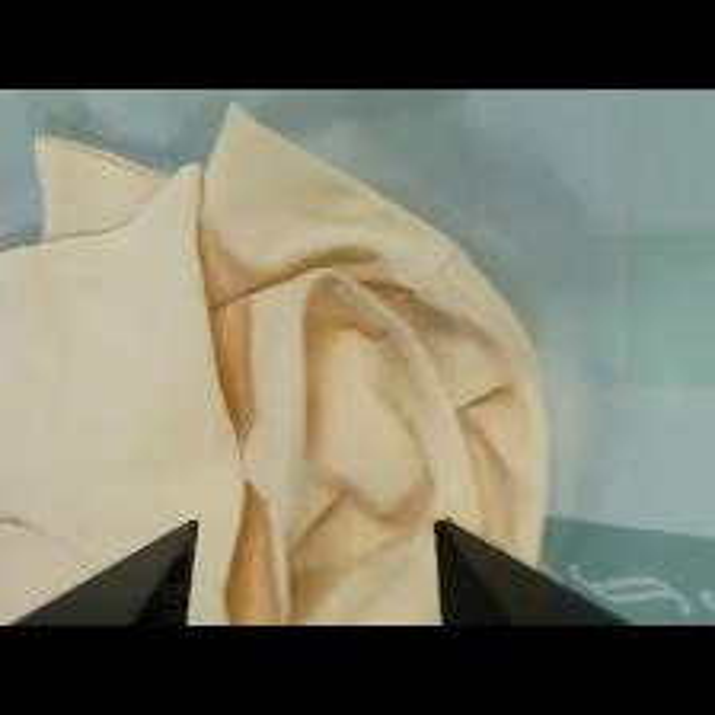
What's the distance from my viewpoint to the point at [582, 569]? Approximately 0.222 metres.
For this image, determine the depth of the point at [435, 362]. Approximately 0.223 metres.
What's the depth to the point at [422, 129]? Approximately 0.215 metres.
Work out how far the point at [582, 569] is from the point at [633, 544]. Approximately 0.018 metres.
